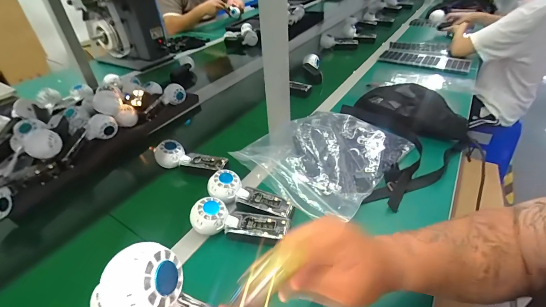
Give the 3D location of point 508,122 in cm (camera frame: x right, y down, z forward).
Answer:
(103.0, -13.4, 121.2)

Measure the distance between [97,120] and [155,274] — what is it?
62.6 centimetres

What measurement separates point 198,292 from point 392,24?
1.63 metres

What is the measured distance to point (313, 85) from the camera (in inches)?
38.64

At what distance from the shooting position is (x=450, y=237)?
33.7 cm

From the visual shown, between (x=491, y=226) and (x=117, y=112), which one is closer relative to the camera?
(x=491, y=226)

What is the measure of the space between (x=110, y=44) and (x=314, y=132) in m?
1.12

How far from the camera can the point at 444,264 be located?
310 mm

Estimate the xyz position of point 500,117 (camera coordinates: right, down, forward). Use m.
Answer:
(0.974, -0.156, 1.191)

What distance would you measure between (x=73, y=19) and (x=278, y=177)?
133.7cm

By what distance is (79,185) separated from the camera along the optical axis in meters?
0.68

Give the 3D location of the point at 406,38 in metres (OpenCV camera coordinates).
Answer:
(0.643, -0.552, 1.336)

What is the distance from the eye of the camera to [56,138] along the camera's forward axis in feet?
2.01

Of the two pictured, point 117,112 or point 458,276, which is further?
point 117,112

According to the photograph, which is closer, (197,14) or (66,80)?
(66,80)

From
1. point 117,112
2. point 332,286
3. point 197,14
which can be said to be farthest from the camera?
point 197,14

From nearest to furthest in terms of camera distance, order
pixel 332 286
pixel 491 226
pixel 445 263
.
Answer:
pixel 332 286 → pixel 445 263 → pixel 491 226

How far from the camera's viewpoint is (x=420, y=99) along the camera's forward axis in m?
0.69

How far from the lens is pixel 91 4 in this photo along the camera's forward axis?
1143mm

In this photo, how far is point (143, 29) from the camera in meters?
1.18

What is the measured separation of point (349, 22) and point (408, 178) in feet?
3.60

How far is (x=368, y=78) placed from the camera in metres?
1.08

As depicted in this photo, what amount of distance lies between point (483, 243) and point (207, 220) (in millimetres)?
384
